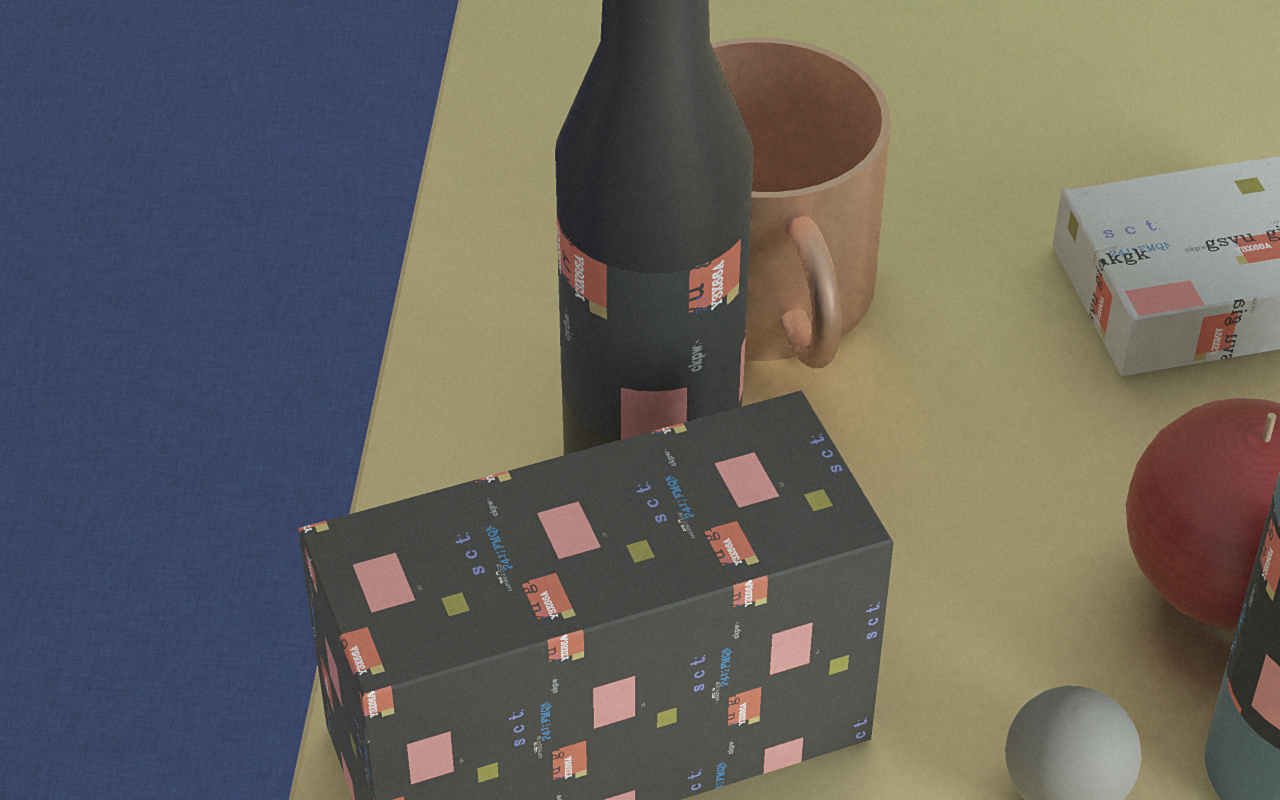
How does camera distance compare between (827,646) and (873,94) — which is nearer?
(827,646)

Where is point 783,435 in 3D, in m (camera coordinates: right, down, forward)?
(0.042, 0.010, 0.722)

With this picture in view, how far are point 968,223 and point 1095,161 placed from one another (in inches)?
2.52

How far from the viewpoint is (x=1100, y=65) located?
0.998 metres

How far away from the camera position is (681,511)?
27.61 inches

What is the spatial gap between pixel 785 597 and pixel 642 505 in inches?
1.91

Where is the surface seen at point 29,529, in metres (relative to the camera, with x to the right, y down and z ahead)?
(-0.407, 0.086, 1.646)

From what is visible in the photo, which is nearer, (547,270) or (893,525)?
(893,525)

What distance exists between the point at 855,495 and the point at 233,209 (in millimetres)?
1238

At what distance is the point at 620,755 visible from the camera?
2.351 feet

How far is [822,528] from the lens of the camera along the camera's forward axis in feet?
2.286

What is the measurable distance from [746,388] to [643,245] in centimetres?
14.7

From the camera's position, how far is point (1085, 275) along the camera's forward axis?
0.890 metres

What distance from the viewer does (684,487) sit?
0.708m

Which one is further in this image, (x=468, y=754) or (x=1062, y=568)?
(x=1062, y=568)

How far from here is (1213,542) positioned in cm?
74.9

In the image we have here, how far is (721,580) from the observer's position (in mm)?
683

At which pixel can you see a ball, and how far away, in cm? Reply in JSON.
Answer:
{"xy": [1073, 747], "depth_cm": 71.4}
